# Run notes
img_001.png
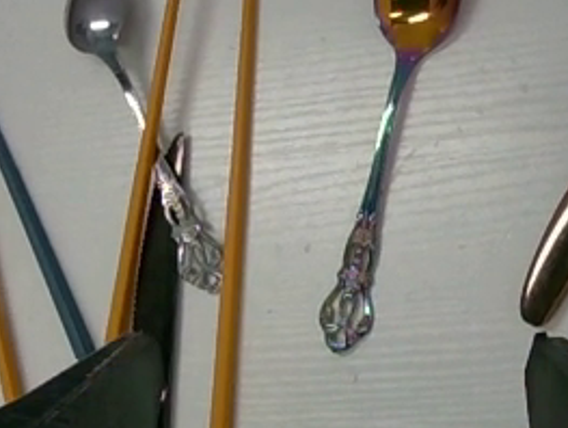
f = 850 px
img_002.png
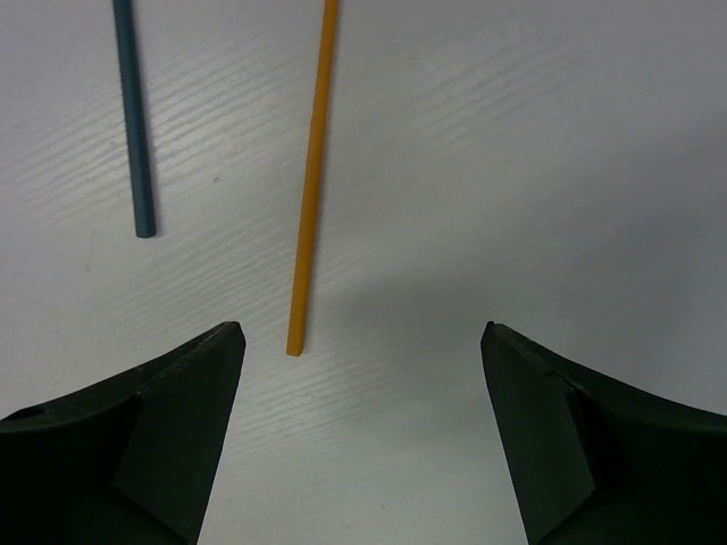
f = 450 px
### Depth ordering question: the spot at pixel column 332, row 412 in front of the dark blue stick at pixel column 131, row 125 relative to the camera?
No.

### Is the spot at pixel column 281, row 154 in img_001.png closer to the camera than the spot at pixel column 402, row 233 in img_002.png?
No.

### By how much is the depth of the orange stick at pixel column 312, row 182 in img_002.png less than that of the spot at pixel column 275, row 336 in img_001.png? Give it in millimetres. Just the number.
141

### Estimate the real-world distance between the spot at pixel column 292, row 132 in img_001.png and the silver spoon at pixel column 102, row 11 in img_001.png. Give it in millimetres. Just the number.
103

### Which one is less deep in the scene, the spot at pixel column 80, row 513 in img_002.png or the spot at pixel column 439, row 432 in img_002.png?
spot at pixel column 80, row 513 in img_002.png

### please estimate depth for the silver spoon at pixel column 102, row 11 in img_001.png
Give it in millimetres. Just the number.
367

